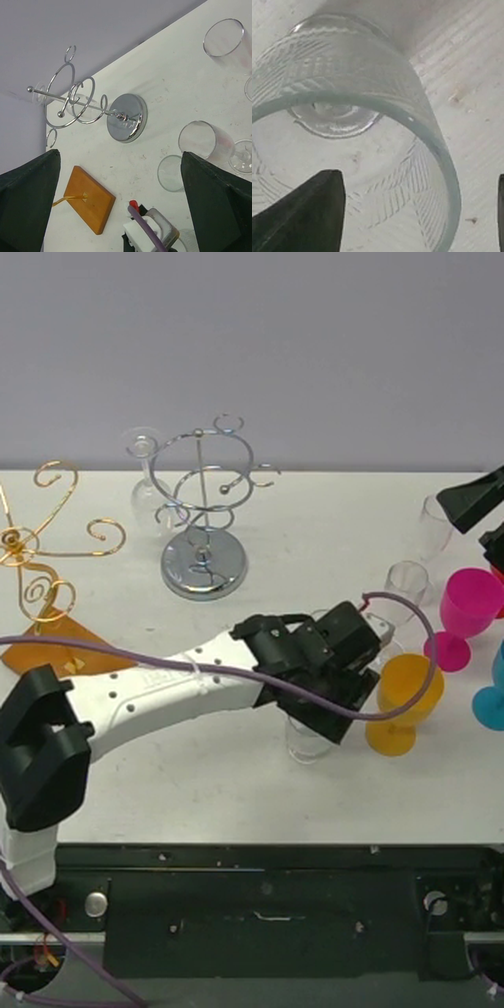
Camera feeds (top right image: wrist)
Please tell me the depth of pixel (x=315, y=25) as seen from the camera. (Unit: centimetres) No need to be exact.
23 cm.
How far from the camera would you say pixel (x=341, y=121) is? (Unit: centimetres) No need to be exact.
24 cm.
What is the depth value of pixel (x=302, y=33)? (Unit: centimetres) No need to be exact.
22 cm.
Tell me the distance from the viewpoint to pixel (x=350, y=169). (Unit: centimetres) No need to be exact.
26 cm.
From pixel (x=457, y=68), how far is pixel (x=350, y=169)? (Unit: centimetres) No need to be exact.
7 cm.
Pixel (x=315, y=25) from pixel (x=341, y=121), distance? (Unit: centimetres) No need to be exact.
4 cm.
